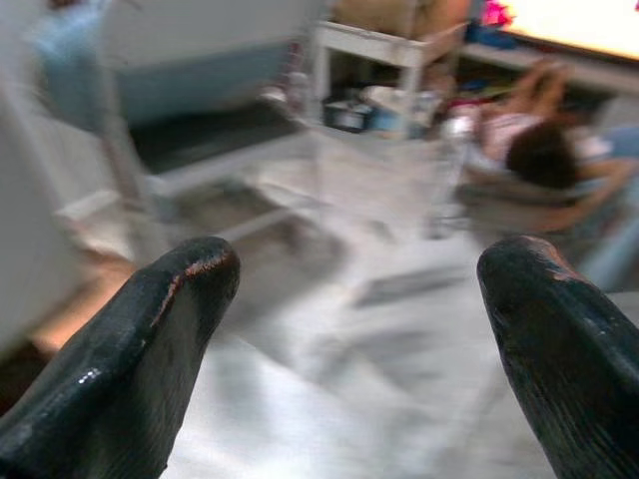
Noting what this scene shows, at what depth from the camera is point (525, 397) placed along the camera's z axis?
0.083 metres

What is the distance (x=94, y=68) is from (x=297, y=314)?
651mm

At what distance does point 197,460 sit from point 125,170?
1.824 ft

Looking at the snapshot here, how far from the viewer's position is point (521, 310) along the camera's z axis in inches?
3.19

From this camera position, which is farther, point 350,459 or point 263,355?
point 263,355

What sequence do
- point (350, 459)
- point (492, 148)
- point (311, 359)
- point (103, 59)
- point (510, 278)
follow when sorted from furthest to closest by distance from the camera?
1. point (492, 148)
2. point (311, 359)
3. point (350, 459)
4. point (103, 59)
5. point (510, 278)

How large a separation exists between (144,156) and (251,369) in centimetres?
49.3

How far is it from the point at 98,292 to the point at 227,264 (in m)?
0.822

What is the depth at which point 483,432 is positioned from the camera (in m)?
0.799

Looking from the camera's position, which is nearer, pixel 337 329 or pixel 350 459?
pixel 350 459

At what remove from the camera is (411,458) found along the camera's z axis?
0.766 meters

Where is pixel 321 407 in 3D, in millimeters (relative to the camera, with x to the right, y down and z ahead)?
(4, 350, 825)

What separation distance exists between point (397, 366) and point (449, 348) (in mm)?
135

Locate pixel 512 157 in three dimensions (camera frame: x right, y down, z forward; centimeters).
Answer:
(46.3, -18.7, 97.6)

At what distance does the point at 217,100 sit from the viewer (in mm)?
888

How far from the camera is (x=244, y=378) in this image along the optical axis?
34.06 inches

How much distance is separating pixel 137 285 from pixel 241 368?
869mm

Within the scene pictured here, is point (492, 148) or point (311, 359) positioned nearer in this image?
point (311, 359)

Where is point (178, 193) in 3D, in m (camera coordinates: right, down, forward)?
(-0.282, -0.083, 0.810)

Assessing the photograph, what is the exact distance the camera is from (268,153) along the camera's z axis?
876 mm

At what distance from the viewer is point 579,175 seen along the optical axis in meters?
0.962

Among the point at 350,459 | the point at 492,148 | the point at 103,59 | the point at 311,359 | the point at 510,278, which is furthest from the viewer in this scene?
the point at 492,148

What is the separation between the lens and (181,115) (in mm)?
883
